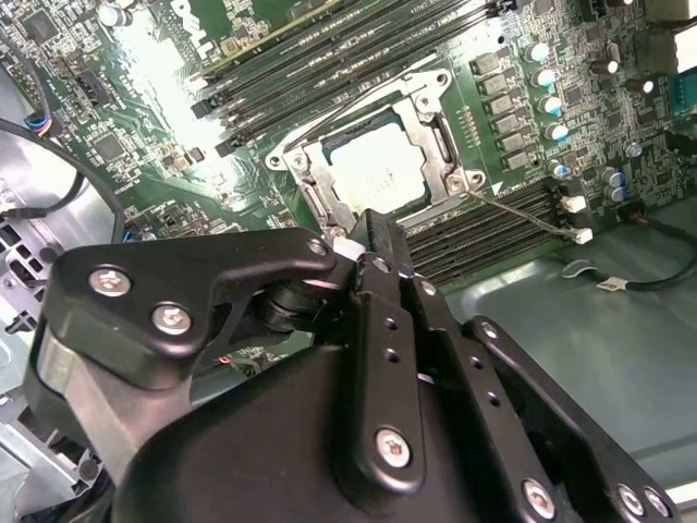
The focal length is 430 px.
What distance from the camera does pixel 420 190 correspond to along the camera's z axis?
0.766 ft

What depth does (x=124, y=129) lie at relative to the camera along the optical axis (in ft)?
0.733

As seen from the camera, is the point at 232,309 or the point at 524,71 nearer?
the point at 232,309

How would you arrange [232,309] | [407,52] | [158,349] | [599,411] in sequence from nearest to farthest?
[158,349] < [232,309] < [599,411] < [407,52]

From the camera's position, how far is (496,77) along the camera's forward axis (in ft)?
0.688

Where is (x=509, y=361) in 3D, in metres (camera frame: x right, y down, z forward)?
(0.041, 0.026, 0.109)

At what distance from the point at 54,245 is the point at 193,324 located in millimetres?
253

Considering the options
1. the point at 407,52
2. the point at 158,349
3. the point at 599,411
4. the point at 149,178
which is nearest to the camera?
the point at 158,349

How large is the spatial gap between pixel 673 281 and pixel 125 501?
23.5 cm

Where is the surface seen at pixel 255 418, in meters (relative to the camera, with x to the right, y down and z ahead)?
(-0.014, 0.024, 0.065)

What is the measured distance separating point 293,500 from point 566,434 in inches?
2.64

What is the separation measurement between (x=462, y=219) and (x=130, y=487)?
0.727ft

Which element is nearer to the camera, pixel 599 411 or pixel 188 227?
pixel 599 411

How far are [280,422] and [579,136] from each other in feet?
0.757

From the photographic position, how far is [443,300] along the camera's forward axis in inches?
4.98

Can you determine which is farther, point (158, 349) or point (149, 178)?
point (149, 178)

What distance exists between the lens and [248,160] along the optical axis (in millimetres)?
232

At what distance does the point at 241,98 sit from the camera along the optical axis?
215 millimetres

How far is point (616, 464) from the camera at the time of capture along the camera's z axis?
0.284 feet

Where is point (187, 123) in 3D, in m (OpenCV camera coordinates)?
(-0.083, -0.070, 0.223)

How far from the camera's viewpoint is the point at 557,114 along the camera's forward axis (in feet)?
0.733

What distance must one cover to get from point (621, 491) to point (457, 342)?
40 millimetres

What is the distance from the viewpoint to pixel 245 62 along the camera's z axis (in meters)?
0.207
